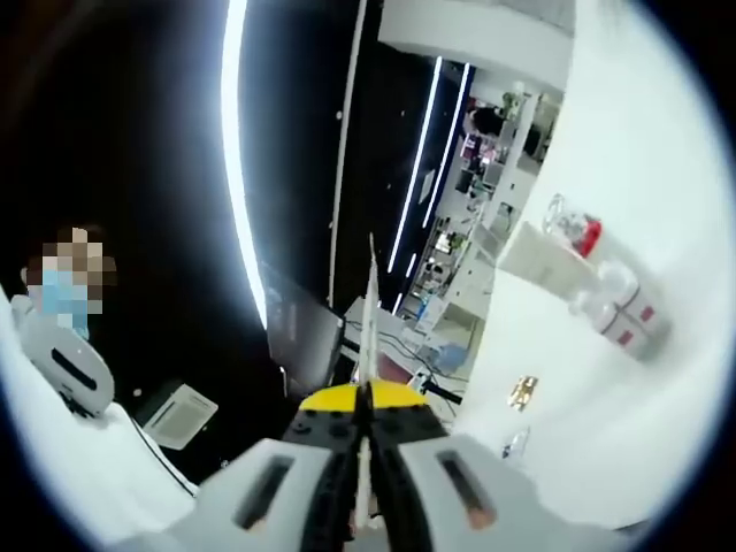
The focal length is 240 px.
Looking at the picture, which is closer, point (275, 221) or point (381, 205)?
point (275, 221)

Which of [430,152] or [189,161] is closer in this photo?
[189,161]

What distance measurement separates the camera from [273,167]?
2093mm

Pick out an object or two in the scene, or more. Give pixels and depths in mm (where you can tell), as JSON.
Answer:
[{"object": "white bottle", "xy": [604, 312]}, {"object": "white table", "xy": [644, 138]}, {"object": "gold packet", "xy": [523, 391], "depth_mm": 324}, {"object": "thin pale sheet", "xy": [369, 311]}, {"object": "red-labelled bottle", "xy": [627, 311]}, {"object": "red-capped clear bottle", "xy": [572, 224]}]

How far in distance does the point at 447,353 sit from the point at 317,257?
2455mm

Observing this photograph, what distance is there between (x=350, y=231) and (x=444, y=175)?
2826mm

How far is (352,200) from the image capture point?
3550 mm

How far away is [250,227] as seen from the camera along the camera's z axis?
185.8cm

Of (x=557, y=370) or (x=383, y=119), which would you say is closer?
(x=557, y=370)

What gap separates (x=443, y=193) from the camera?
5206 millimetres

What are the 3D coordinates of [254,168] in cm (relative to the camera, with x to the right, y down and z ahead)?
(-103.7, -99.6, 192.4)

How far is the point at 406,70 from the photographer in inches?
107.37

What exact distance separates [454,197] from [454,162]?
0.809 m

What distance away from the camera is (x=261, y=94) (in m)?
1.503

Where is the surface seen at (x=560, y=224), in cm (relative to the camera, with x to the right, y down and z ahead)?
(17.1, -4.4, 15.8)

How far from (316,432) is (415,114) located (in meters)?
4.668

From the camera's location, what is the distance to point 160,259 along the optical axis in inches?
58.28

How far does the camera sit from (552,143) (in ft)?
2.208
